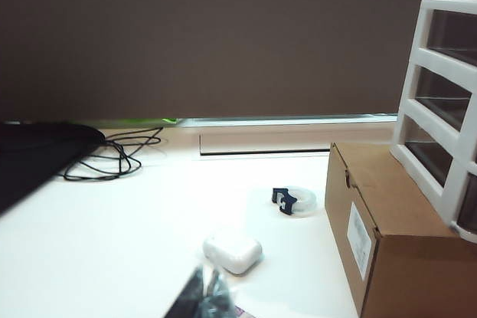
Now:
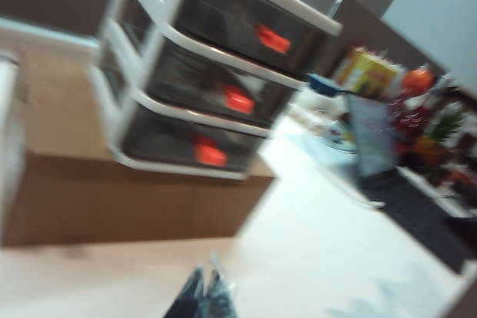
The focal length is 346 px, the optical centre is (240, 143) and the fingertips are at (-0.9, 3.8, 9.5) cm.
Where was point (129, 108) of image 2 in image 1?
[463, 181]
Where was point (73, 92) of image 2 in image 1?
[388, 172]
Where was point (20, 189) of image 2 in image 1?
[370, 269]
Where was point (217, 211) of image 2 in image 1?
out of view
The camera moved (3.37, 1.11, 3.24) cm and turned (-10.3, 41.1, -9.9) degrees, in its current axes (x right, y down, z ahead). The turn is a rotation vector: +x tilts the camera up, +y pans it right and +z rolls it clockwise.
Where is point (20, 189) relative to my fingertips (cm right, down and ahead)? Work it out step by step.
Same point in image 1: (370, 269)
Lens distortion: small
With the camera's turn undone = (370, 269) rotated by (10.3, -41.1, 9.9) degrees = (93, 199)
Parallax in x = 93 - 20 = 73 px
Pixels from centre = 93 - 240 = -147 px
Depth = (focal length * move right - pixels from centre * move ahead) / parallax = (346 * 3.37 - (-147) * 3.24) / 73 = (1166.02 - (-476.28)) / 73 = 1642.3 / 73 = 22.5 cm
Right of the camera = (x - centre x) * depth / focal length = (20 - 240) * 22.5 / 346 = -14.3 cm
Down from the camera = (y - centre y) * depth / focal length = (189 - 143) * 22.5 / 346 = 3.0 cm
Offset = (right, down, depth) - fingertips = (-14.3, 3.0, 22.5) - (-0.9, 3.8, 9.5) = (-13.4, -0.8, 13.0) cm
Between the fingers? no
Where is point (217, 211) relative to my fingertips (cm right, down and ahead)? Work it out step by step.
Same point in image 1: out of view, so can't triangulate
Depth by eye ≈ 35.7 cm
Right of the camera = (x - centre x) * depth / focal length = (217 - 240) * 35.7 / 346 = -2.4 cm
Down from the camera = (y - centre y) * depth / focal length = (211 - 143) * 35.7 / 346 = 7.0 cm
Offset = (right, down, depth) - fingertips = (-2.4, 7.0, 35.7) - (-0.9, 3.8, 9.5) = (-1.5, 3.2, 26.2) cm
Between the fingers? no
